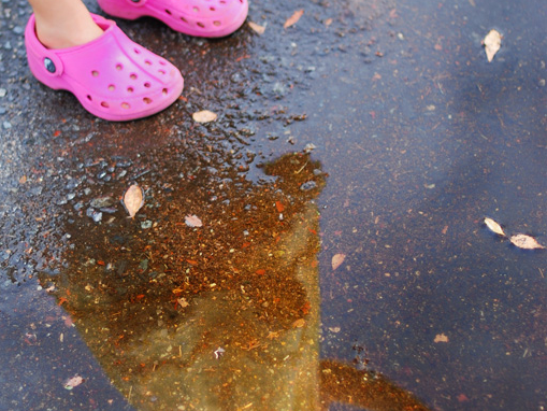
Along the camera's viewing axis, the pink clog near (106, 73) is 34.4 inches out.
